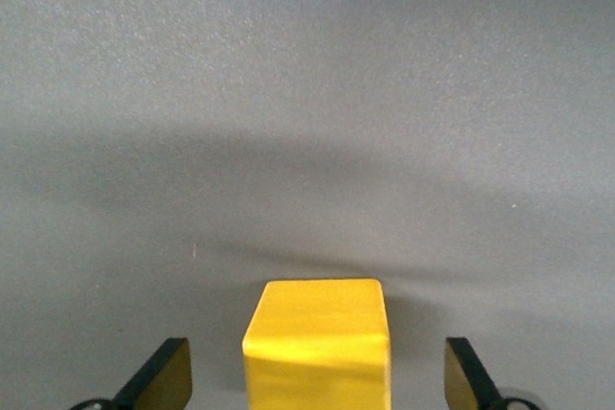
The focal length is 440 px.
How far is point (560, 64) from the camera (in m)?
0.173
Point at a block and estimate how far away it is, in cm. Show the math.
Location: (315, 344)
Endpoints: (245, 371), (390, 368)
Size in pixels = sqrt((390 - 245)^2 + (371 - 368)^2) = 145 px
Physical size ≈ 4.9 cm
Depth = focal length * physical size / size in pixels = 440 * 4.9 / 145 = 14.9 cm
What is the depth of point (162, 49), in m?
0.173
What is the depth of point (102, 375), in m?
0.205
